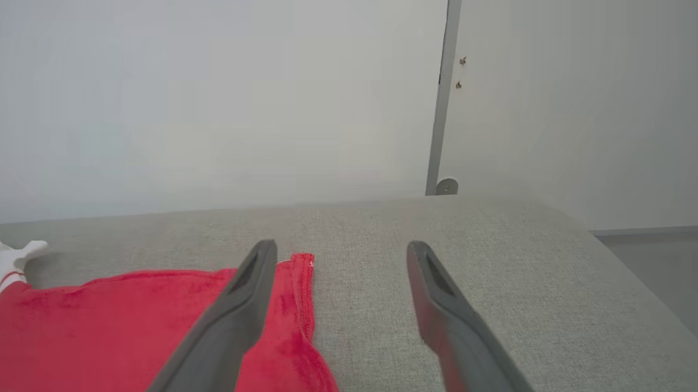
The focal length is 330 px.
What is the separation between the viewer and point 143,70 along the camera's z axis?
46.4cm

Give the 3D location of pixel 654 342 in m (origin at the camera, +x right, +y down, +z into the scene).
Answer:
(0.225, 0.108, 0.239)

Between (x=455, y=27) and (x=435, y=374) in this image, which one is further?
(x=455, y=27)

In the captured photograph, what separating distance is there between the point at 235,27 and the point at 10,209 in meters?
0.551

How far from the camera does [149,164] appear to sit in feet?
1.781

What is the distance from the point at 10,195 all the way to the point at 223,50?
490mm

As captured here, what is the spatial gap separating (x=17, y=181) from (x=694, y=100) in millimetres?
1207

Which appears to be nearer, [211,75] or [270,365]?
[270,365]

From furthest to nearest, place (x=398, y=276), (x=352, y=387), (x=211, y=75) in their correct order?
(x=211, y=75), (x=398, y=276), (x=352, y=387)

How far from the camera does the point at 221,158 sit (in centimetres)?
54.9

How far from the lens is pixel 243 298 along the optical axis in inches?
3.16

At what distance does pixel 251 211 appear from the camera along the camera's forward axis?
398 millimetres

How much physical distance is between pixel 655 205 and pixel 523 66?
1.516 feet

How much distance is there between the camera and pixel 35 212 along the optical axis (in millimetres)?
570

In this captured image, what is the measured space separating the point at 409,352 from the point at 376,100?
0.387 meters

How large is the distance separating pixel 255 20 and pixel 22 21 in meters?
0.325

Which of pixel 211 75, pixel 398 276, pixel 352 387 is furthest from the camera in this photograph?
pixel 211 75

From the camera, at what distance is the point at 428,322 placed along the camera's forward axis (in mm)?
86

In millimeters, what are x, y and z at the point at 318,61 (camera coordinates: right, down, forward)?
(-45, -199, 480)

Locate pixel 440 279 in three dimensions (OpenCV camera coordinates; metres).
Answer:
(0.026, 0.024, 0.093)

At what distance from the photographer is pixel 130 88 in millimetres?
476

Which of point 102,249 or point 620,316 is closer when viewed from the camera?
point 620,316

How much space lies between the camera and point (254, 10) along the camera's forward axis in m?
0.437
